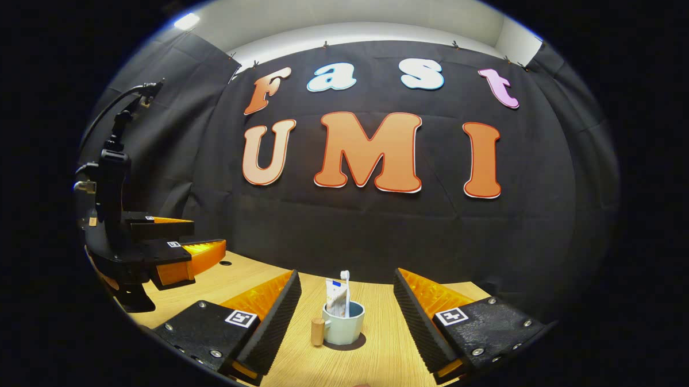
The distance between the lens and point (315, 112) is 63.5 cm.
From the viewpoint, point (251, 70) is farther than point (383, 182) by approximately 22.4 cm.
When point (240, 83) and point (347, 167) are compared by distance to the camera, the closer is point (347, 167).
